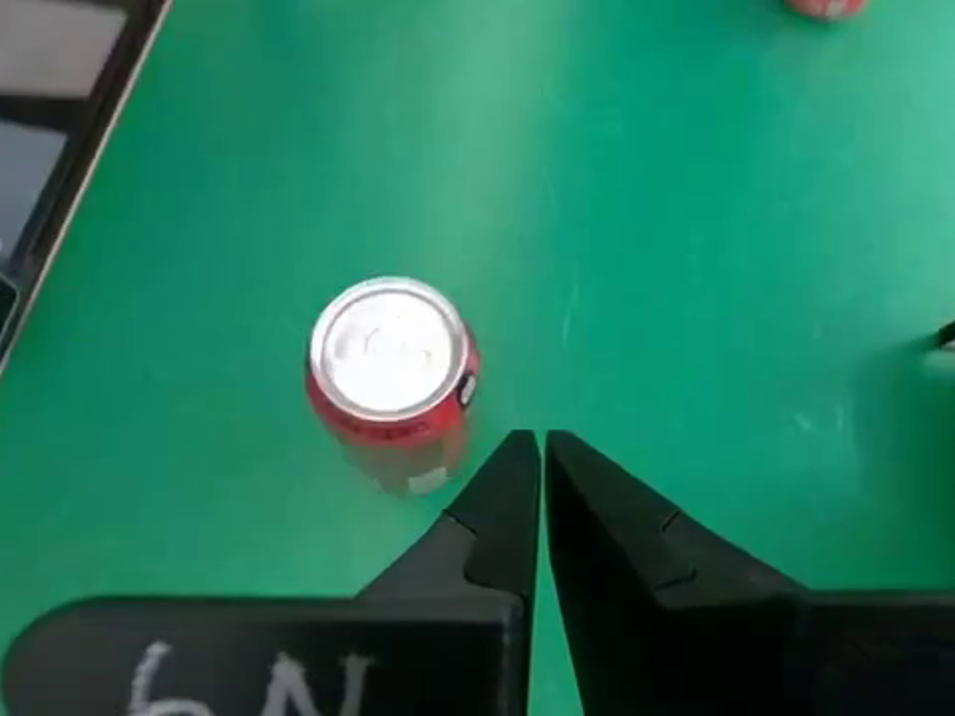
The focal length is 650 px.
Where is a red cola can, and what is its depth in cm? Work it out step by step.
Pixel: (394, 357)
Endpoints: (307, 368), (472, 396)
Size in the image = sqrt((472 - 307)**2 + (396 - 368)**2) = 167 px
Real size ~ 5.8 cm
Distance = focal length * real size / size in the image = 650 * 5.8 / 167 = 22.6 cm
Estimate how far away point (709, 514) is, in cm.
33.2
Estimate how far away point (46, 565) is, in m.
0.306
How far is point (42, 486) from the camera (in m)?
0.319
